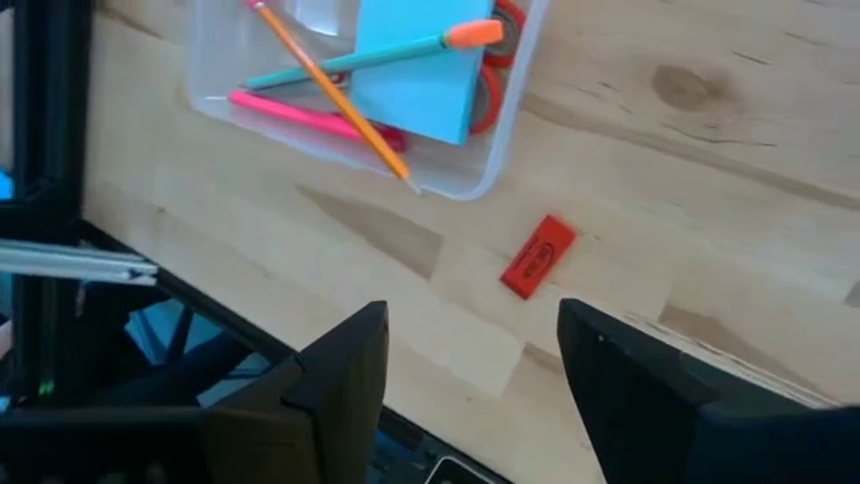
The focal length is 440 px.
Question: I need to know whether the pink pen at pixel (327, 121) is less than 110 mm from the hand's fingertips. Return JSON.
Answer: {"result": false}

Question: I need to know whether the blue square notepad at pixel (413, 93) is less than 390 mm from the hand's fingertips. Return JSON.
Answer: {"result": true}

